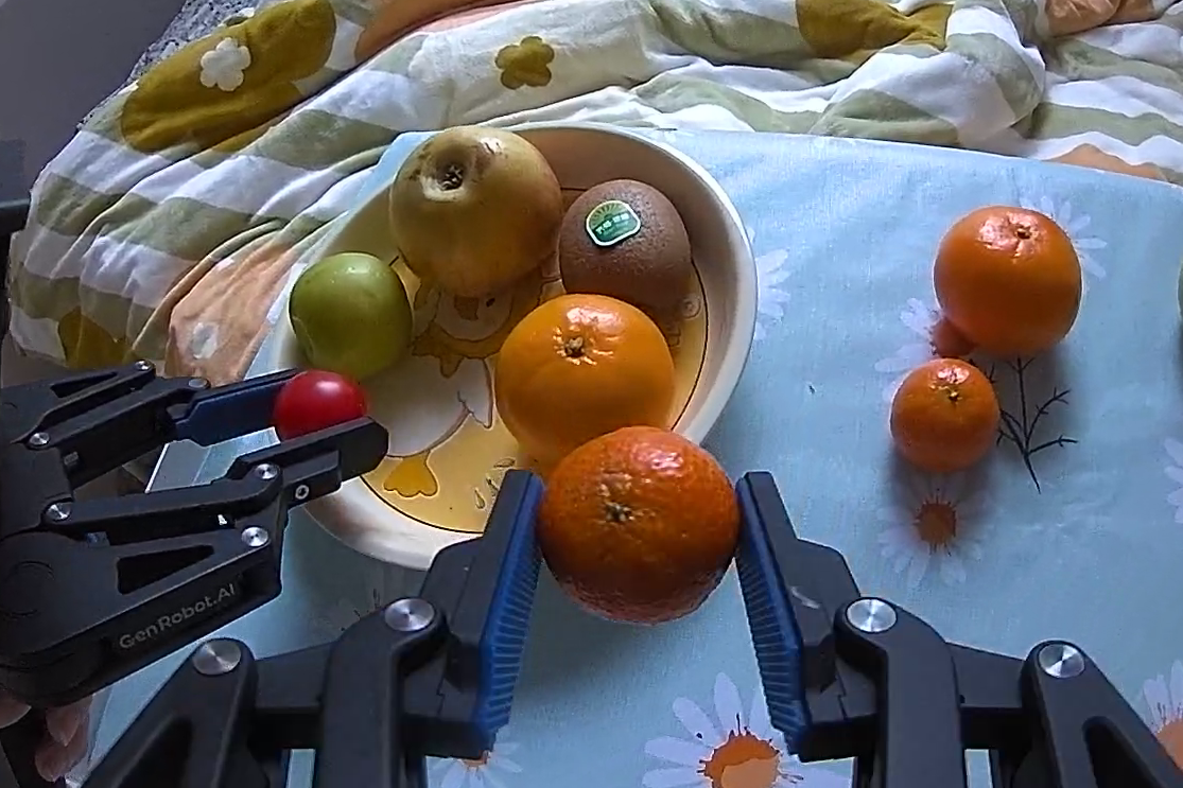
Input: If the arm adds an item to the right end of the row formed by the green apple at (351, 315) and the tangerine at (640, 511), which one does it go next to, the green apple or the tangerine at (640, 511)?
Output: the tangerine
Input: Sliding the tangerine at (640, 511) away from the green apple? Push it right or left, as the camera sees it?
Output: right
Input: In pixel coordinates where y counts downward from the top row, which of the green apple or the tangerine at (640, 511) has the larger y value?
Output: the tangerine
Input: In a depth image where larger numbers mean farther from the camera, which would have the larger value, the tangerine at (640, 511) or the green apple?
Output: the green apple
